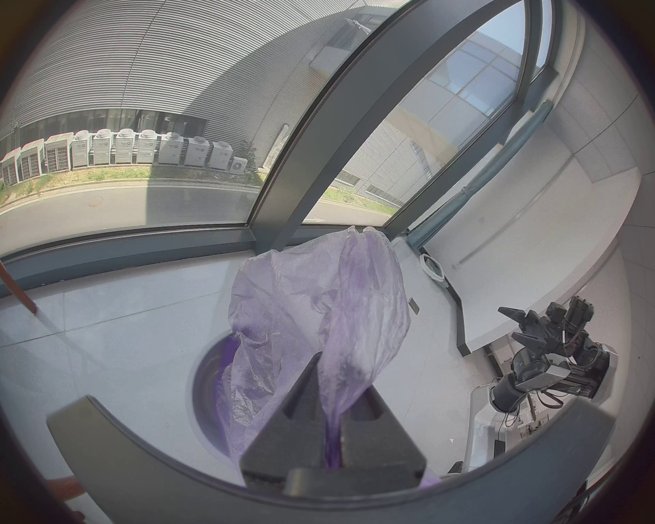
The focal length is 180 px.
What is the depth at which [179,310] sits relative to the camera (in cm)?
37.3

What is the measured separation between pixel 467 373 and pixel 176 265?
214.2cm

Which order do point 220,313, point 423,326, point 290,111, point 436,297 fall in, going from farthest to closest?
1. point 436,297
2. point 423,326
3. point 220,313
4. point 290,111

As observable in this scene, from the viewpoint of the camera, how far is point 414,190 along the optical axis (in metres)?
1.429

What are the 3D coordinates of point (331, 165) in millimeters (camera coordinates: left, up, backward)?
(-8, 239, -411)

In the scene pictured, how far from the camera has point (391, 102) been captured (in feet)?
1.011

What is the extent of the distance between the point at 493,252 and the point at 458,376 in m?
1.829

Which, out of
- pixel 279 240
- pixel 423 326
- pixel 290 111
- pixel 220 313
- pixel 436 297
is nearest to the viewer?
pixel 290 111

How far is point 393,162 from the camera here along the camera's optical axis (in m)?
0.886

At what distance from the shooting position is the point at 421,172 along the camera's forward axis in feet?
3.895

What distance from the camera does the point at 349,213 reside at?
1127 millimetres

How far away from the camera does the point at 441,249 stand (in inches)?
94.84

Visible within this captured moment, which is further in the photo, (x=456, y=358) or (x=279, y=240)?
(x=456, y=358)

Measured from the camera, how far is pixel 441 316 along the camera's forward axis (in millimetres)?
1546

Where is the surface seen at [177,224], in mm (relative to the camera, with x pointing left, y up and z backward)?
(469, 115, -440)

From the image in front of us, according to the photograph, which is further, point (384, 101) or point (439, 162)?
point (439, 162)

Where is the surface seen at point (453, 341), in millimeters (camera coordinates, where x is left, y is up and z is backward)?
(-1198, -768, -1401)

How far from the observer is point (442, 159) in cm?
117.6

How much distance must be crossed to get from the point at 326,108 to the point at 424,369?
49.91 inches

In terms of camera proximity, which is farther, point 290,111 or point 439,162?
point 439,162

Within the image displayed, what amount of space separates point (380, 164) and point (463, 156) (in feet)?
3.464

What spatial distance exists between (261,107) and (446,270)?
2.893 metres

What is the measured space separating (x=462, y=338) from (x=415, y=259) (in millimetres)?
1036
